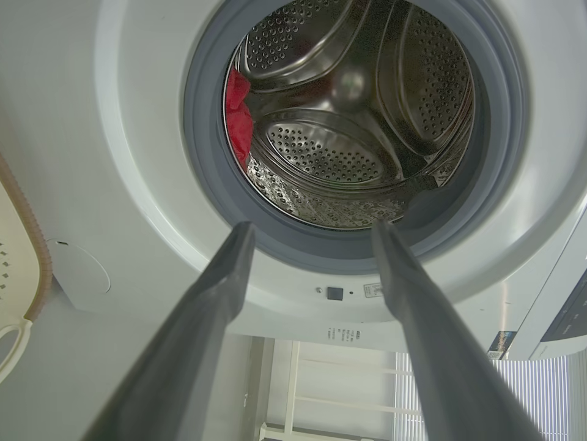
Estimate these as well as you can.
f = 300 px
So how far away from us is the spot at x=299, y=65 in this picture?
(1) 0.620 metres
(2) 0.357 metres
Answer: (1)
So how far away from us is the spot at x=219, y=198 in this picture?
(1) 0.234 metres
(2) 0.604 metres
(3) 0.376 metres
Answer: (3)
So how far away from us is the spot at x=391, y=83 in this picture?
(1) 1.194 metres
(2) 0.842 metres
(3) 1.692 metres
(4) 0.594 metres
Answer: (4)
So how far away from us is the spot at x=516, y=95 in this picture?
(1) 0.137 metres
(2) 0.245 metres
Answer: (2)
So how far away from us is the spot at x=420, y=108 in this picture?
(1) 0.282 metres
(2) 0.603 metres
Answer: (2)
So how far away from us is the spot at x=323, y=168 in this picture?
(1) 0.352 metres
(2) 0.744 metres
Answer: (2)
